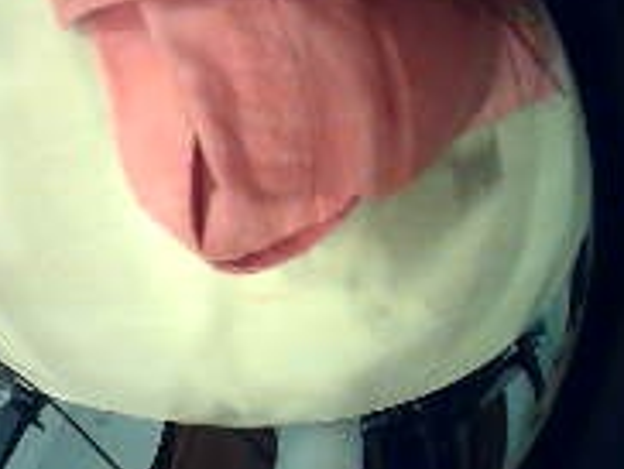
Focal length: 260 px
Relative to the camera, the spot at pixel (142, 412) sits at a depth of 21.5 cm.
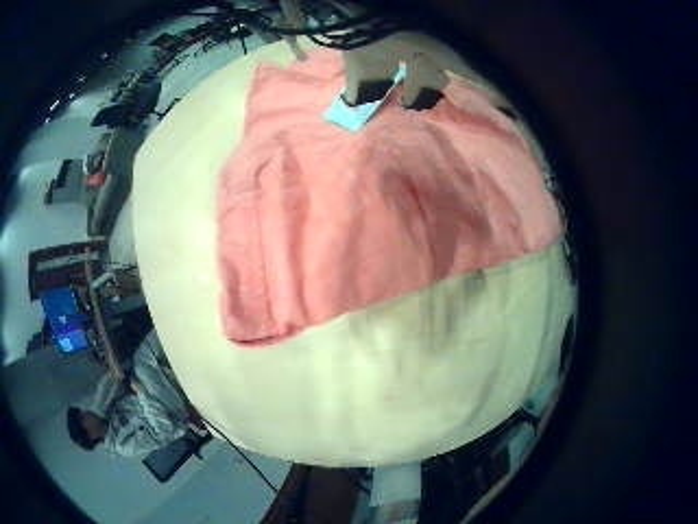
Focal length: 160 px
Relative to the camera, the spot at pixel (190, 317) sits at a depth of 22.0 cm.
